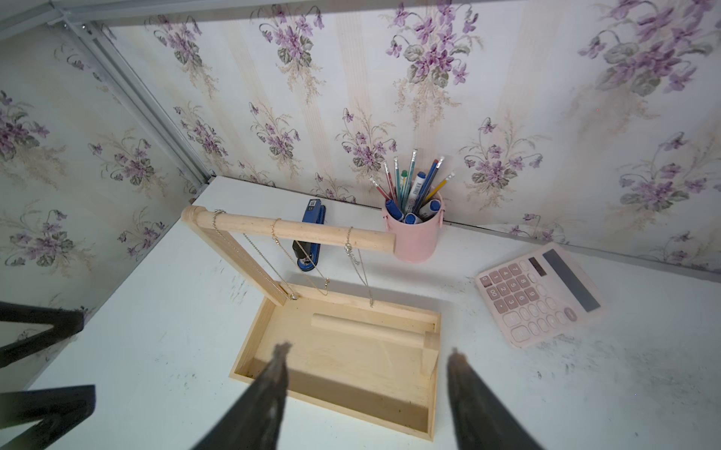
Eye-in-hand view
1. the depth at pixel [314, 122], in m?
0.49
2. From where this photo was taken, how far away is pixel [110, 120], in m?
0.56
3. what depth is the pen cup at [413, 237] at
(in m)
0.42
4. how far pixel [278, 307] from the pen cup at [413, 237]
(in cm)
28
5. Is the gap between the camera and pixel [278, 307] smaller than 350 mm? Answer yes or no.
no
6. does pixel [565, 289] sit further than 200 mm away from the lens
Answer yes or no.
yes
